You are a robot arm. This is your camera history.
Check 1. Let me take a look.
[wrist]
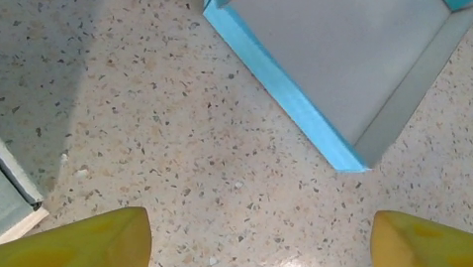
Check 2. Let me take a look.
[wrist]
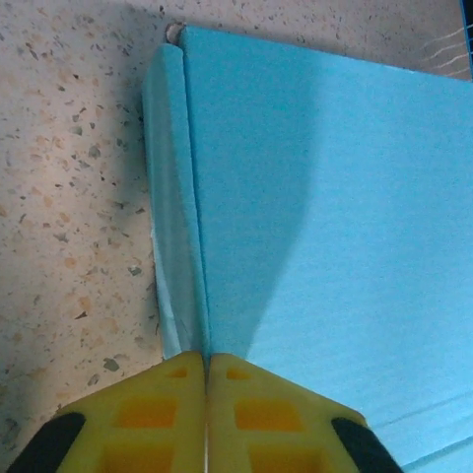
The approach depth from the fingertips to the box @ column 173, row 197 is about 32 mm.
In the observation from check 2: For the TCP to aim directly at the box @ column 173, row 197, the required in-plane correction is 10 mm to the left and 34 mm up.
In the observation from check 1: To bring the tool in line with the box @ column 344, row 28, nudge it right.
